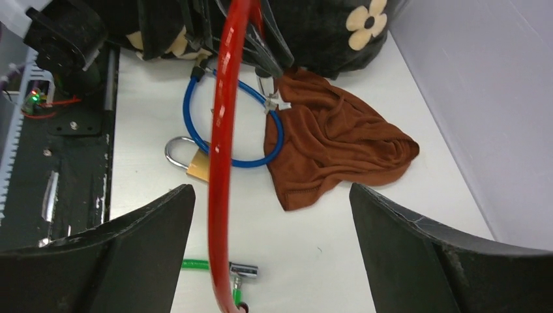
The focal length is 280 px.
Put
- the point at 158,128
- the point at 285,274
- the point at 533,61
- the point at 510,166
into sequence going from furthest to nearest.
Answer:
the point at 510,166, the point at 533,61, the point at 158,128, the point at 285,274

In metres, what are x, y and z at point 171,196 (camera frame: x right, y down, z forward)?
(-0.044, 0.017, 0.120)

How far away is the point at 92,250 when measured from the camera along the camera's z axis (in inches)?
2.62

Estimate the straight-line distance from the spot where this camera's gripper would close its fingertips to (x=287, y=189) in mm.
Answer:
335

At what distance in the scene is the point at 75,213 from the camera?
381 mm

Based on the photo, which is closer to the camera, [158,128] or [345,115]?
[158,128]

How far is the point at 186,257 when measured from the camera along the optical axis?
0.397 m

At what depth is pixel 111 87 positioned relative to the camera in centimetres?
48.3

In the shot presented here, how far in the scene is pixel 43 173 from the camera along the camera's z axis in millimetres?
391

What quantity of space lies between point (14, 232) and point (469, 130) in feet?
2.777

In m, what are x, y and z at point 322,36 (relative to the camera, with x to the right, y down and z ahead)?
(0.093, -0.238, 0.551)

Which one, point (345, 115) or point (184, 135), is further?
point (345, 115)

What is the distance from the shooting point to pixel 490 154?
0.608m

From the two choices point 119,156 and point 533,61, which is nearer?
point 119,156

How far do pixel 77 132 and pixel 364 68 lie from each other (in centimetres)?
63.1

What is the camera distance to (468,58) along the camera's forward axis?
25.30 inches

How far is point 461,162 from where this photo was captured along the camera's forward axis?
2.156 ft

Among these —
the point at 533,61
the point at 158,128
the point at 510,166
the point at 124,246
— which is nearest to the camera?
the point at 124,246

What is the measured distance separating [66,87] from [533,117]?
2.695 feet

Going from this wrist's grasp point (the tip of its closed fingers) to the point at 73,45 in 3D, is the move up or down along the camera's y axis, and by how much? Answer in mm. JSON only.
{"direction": "up", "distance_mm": 159}

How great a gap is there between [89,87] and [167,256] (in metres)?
0.441

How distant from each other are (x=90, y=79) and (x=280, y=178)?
1.114 ft

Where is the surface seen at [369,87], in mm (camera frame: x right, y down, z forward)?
(229, -169, 683)

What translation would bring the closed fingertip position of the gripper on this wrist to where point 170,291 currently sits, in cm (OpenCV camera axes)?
(-4.1, 3.8, -3.5)

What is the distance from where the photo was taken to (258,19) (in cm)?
25.9

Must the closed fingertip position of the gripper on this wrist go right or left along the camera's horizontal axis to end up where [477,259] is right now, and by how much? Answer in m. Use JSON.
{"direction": "right", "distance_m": 0.042}

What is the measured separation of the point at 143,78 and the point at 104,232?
49.8cm
